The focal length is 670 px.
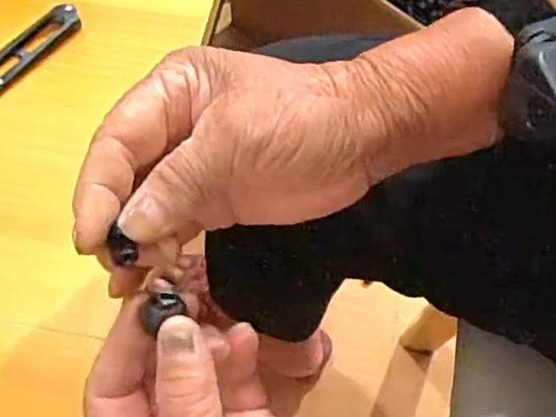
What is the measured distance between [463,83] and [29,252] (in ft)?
0.69

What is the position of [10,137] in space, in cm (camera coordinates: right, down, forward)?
(-14.1, -3.7, 34.6)

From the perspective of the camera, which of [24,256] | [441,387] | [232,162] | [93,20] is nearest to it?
[232,162]

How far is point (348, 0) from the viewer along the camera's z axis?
33.61 inches

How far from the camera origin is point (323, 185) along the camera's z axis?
264 millimetres

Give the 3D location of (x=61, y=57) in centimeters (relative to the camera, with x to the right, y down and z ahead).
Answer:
(-12.1, -8.5, 37.1)

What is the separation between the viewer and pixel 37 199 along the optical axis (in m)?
0.33

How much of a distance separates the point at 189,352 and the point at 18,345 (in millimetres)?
104

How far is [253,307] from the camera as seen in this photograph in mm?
652

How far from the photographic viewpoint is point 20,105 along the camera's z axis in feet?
1.16

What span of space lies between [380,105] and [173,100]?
7.9cm

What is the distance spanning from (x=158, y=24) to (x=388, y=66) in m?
0.17

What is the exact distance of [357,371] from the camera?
0.80 metres

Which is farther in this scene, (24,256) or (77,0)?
(77,0)

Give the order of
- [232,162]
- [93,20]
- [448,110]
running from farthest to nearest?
[93,20] > [448,110] > [232,162]

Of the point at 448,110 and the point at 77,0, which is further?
the point at 77,0

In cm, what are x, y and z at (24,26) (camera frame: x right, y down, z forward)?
(-14.8, -10.6, 38.5)

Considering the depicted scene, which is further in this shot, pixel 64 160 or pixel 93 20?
pixel 93 20

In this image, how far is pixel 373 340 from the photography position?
31.87 inches

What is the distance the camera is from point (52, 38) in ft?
1.23

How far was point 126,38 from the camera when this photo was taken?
38.0 cm

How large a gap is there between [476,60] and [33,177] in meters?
0.22

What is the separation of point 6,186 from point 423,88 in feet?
0.69
